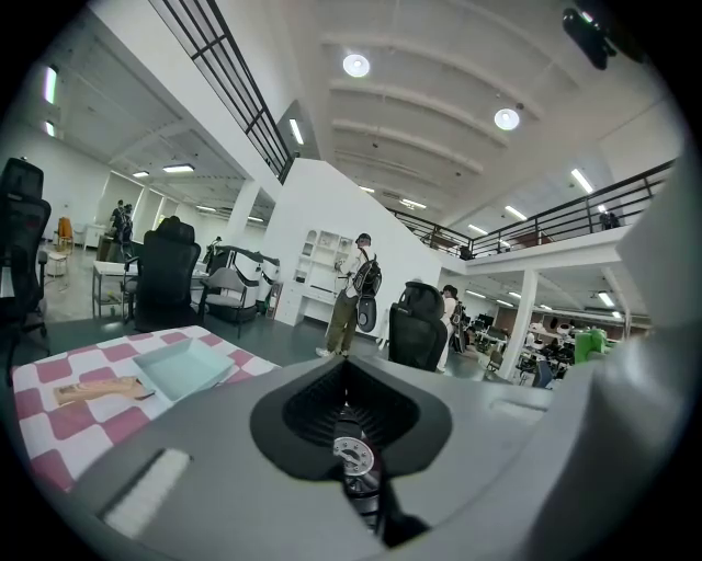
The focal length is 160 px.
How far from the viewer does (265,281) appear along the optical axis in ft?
9.070

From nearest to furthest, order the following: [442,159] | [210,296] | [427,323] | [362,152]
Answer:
[427,323] → [210,296] → [442,159] → [362,152]

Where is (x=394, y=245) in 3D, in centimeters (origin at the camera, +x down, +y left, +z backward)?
(-65.4, -97.6, -323.1)

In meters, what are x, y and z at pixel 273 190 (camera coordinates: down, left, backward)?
(-1.949, 1.596, -3.215)

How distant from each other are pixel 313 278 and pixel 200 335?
2765mm

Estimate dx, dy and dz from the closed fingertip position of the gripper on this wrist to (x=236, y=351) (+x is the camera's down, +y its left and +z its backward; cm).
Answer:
(17.9, 35.5, -33.1)

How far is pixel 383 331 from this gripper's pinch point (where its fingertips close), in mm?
3207

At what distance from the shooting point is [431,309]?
0.726 metres

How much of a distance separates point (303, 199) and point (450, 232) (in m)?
4.276

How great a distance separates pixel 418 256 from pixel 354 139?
4493mm

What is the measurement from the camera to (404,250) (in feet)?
10.620

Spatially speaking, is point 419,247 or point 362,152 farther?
point 362,152

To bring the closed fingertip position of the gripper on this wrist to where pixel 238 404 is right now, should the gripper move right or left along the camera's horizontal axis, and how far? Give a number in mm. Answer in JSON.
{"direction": "left", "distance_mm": 50}

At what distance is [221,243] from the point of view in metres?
2.409

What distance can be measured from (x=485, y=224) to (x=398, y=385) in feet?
25.043

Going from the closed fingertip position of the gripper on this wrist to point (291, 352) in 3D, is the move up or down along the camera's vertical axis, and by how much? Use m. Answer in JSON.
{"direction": "down", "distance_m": 0.864}

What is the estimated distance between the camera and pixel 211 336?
0.447 m

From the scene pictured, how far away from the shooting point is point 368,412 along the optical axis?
0.079 metres

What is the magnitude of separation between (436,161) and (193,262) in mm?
6236

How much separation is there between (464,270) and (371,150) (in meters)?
4.839

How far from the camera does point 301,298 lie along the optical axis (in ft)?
9.363

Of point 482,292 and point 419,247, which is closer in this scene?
point 419,247

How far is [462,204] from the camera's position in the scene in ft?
16.322

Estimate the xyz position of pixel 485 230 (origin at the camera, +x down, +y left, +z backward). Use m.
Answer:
(-1.891, -5.523, -5.261)

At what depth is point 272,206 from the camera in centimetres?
368.2

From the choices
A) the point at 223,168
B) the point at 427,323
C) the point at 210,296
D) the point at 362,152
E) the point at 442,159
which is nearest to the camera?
the point at 427,323

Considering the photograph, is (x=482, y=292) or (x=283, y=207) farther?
(x=482, y=292)
